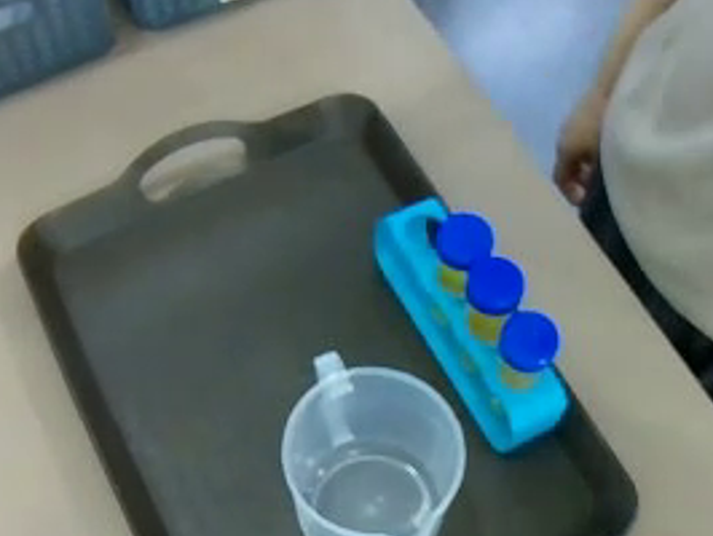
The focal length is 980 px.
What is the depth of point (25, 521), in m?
0.579
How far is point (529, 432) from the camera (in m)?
0.598
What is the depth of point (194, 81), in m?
0.746
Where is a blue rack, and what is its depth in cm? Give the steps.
Position in the image: (513, 416)
Edge pixels: (397, 211), (540, 435)
Apparent size = sqrt((540 - 397)^2 + (435 - 211)^2) = 266 px
True size ≈ 17.4 cm
Distance = focal length * true size / apparent size = 980 * 17.4 / 266 = 64.1 cm
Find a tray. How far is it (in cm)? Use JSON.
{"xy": [191, 296], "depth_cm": 65.6}
